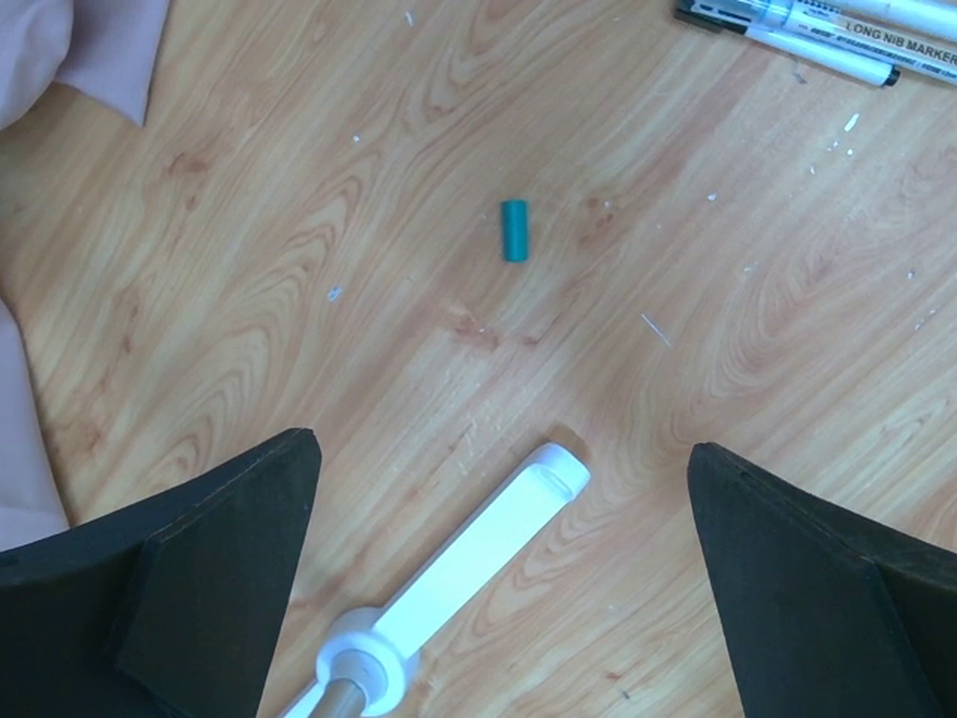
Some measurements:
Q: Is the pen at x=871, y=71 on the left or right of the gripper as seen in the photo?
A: right
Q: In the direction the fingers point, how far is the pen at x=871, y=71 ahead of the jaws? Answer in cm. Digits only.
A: 20.7
